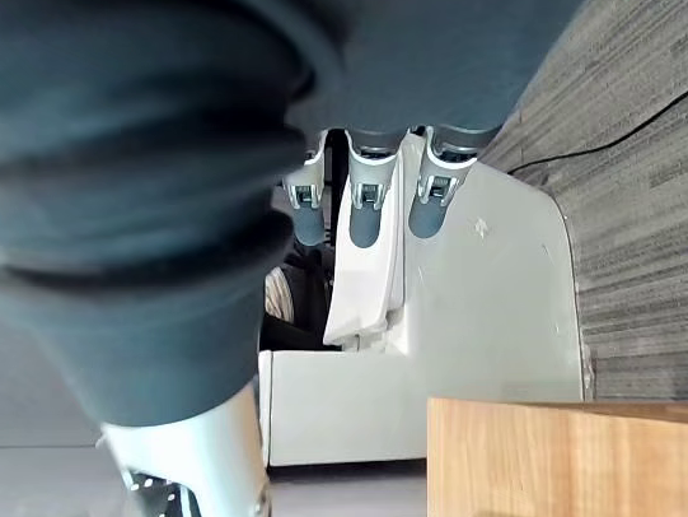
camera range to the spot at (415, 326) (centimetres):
61
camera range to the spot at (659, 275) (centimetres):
61
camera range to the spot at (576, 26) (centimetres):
84
